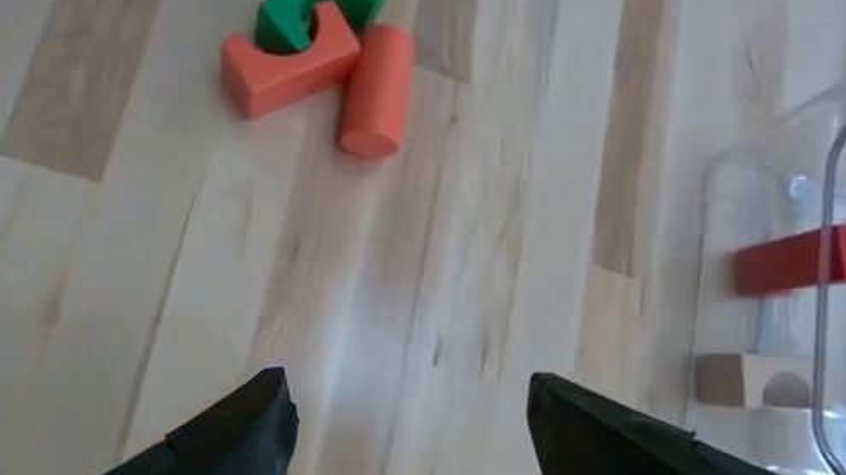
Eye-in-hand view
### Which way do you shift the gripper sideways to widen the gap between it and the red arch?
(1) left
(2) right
(2)

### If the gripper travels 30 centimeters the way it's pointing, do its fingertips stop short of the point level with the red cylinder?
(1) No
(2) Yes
(1)

